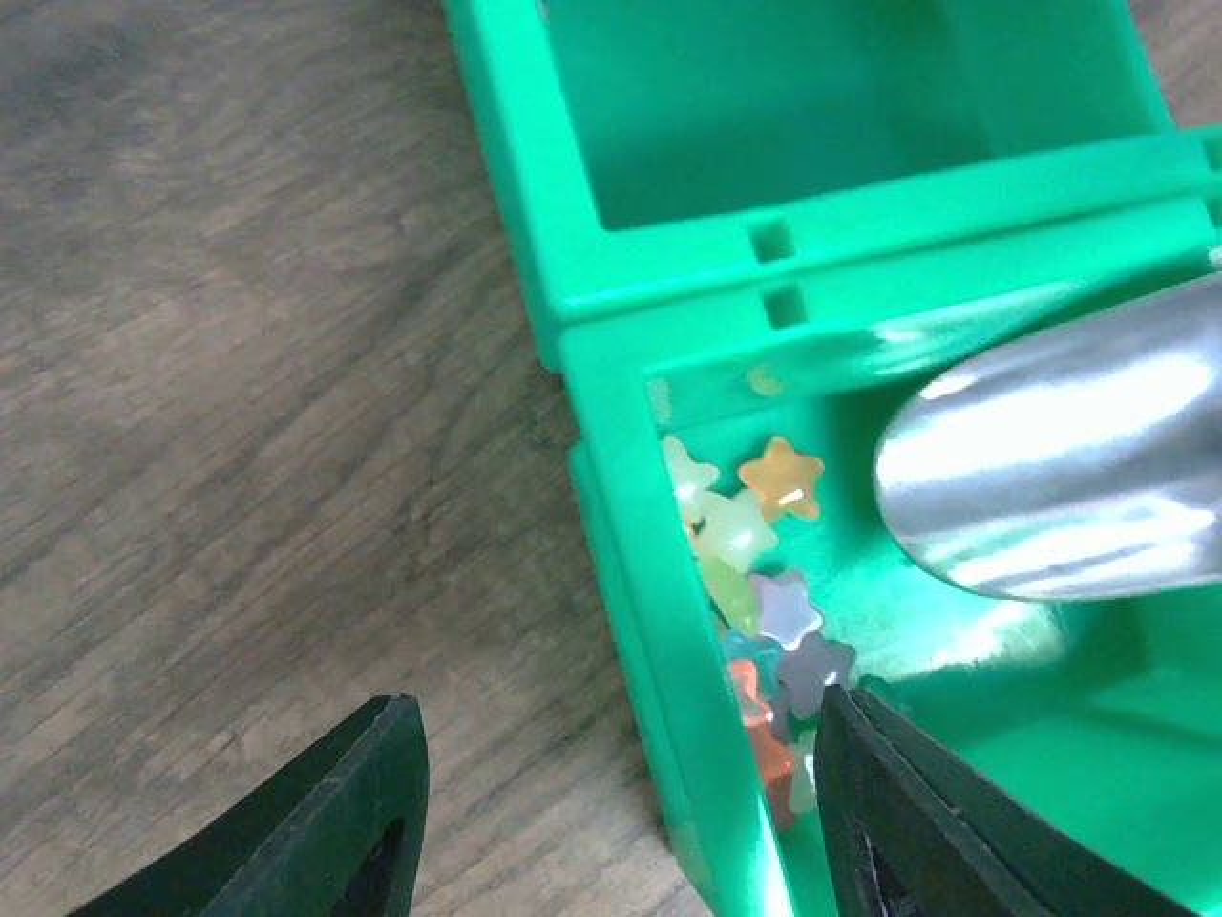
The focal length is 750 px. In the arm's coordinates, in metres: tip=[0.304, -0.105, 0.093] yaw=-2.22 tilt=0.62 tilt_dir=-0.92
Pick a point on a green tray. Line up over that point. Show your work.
Green tray: pixel (778, 209)
Going straight down, the gripper lands at: (556, 668)
Offset right in the image ≈ 0.025 m
Offset up in the image ≈ 0.076 m
Image right, in the arm's axes = (cos(yaw), sin(yaw)) = (cos(-2.22), sin(-2.22)) = (-0.605, -0.797)
Image up, in the arm's axes = (-sin(yaw), cos(yaw)) = (0.797, -0.605)
Move = offset right * image right + offset up * image up = 0.025 * (-0.605, -0.797) + 0.076 * (0.797, -0.605) = (0.045, -0.066) m
Target = tip + move = (0.304, -0.105) + (0.045, -0.066) = (0.349, -0.171) m
Distance to move = sqrt(0.045^2 + (-0.066)^2) = 0.080 m
Lined up already (within 0.02 m)? 0.080 >= 0.02, so no
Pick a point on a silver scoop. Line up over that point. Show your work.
Silver scoop: pixel (1051, 472)
Going straight down, the gripper lands at: (556, 668)
Offset right in the image ≈ 0.098 m
Offset up in the image ≈ 0.042 m
Image right, in the arm's axes = (cos(yaw), sin(yaw)) = (cos(-2.22), sin(-2.22)) = (-0.605, -0.797)
Image up, in the arm's axes = (-sin(yaw), cos(yaw)) = (0.797, -0.605)
Move = offset right * image right + offset up * image up = 0.098 * (-0.605, -0.797) + 0.042 * (0.797, -0.605) = (-0.026, -0.104) m
Target = tip + move = (0.304, -0.105) + (-0.026, -0.104) = (0.278, -0.209) m
Distance to move = sqrt((-0.026)^2 + (-0.104)^2) = 0.107 m
Lined up already (within 0.02 m)? 0.107 >= 0.02, so no
